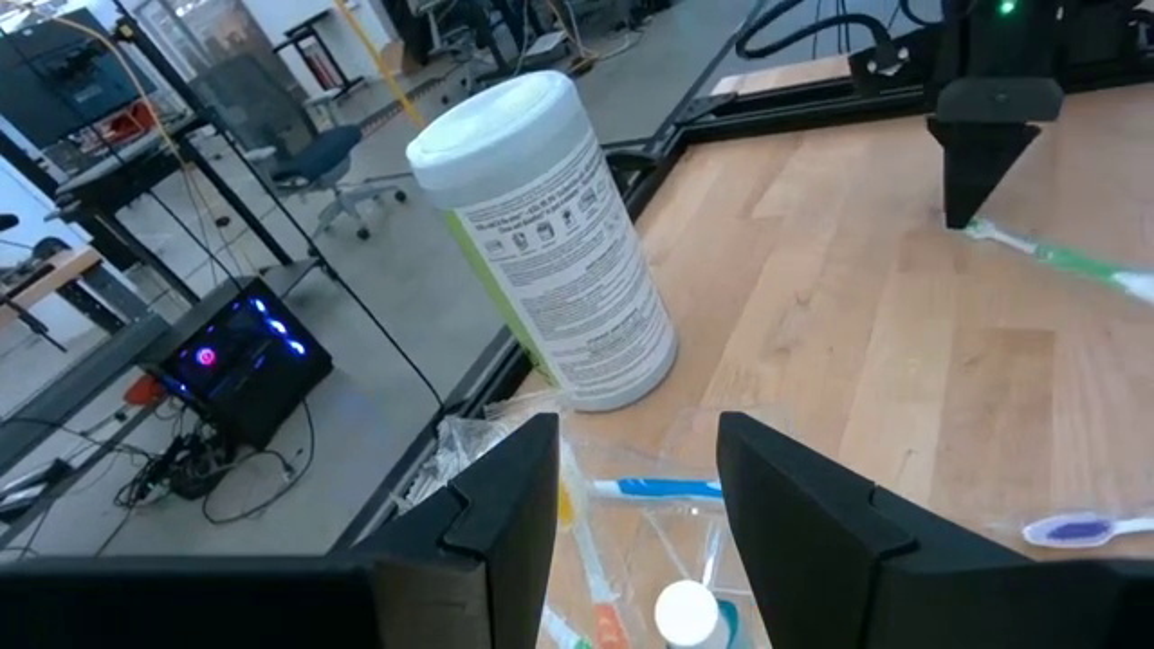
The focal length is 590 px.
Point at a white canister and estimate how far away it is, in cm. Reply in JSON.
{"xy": [507, 159], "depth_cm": 30.4}
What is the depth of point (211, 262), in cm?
307.2
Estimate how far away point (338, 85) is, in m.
5.296
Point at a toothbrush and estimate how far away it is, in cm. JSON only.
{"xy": [1068, 260], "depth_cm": 36.2}
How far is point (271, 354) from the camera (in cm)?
226.6
